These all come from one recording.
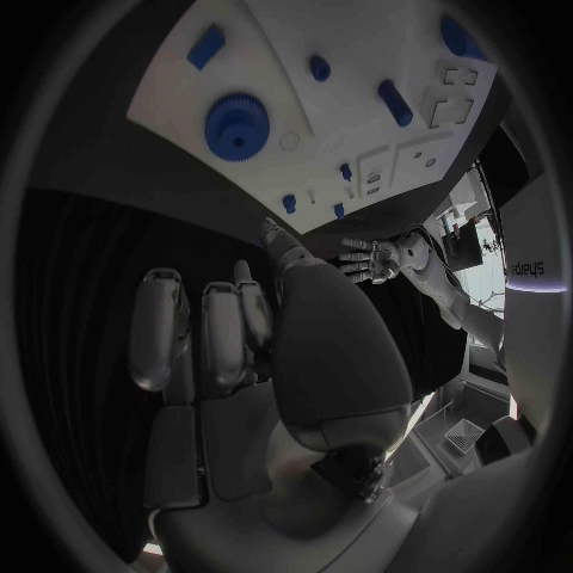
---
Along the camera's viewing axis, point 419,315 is 106.9 cm out.
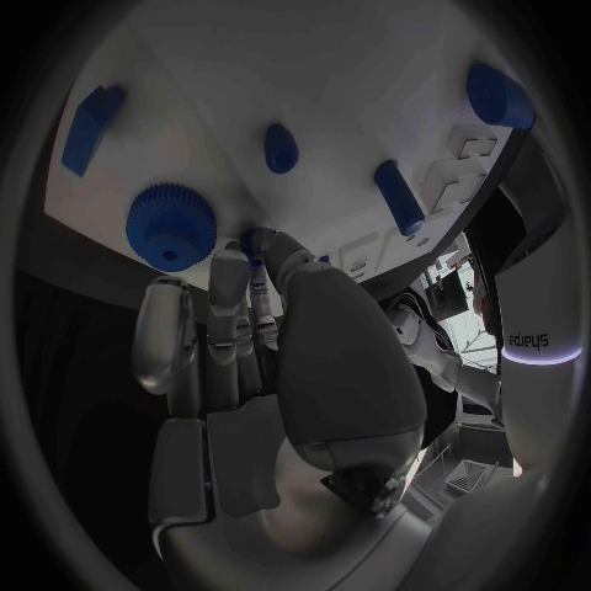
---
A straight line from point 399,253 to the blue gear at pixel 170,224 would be 29.3 cm long.
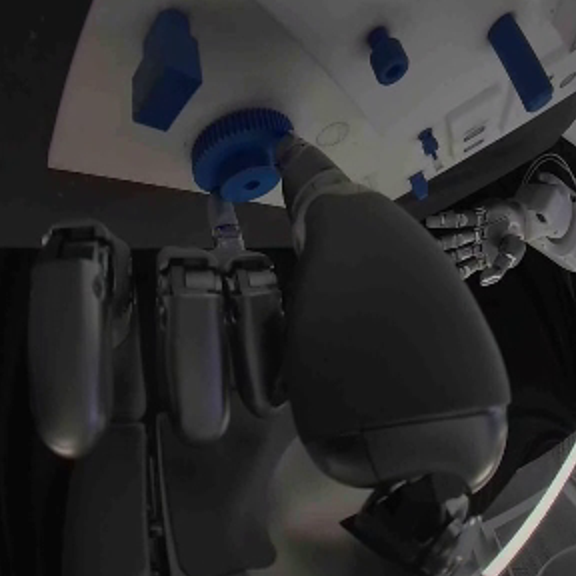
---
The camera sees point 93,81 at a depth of 7.0 cm.
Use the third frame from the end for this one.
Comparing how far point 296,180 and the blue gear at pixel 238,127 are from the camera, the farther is point 296,180.
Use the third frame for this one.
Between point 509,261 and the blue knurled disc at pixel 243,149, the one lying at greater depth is point 509,261.
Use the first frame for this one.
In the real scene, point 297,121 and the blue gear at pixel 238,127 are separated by 6.5 cm, point to point.
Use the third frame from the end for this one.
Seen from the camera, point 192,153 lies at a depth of 13.1 cm.
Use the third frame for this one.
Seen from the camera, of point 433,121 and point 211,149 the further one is point 433,121.
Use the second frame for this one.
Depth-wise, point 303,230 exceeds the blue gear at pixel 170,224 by 5.5 cm.
